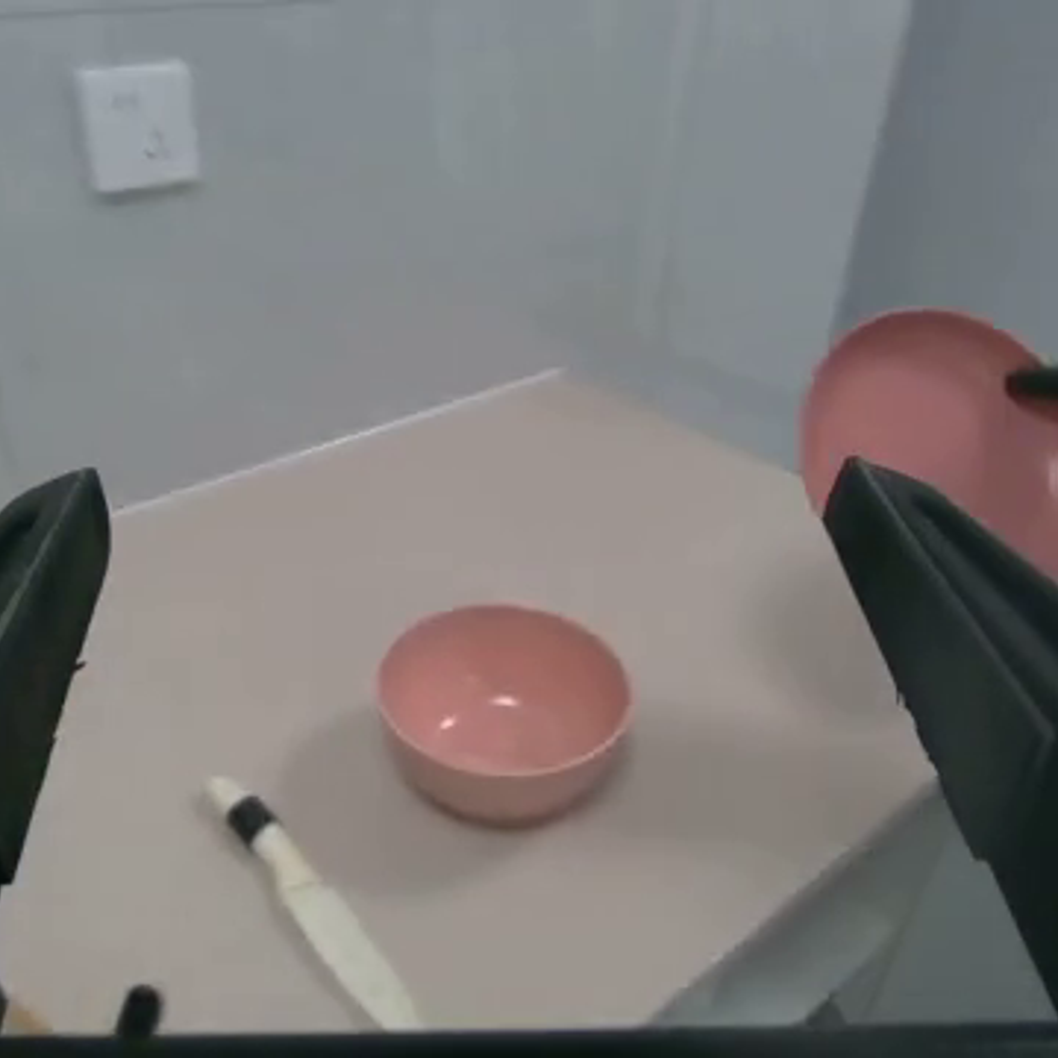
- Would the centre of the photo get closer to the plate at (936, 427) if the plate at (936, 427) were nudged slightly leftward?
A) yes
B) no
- A
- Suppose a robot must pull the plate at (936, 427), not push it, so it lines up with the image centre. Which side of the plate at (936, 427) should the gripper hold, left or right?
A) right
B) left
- B
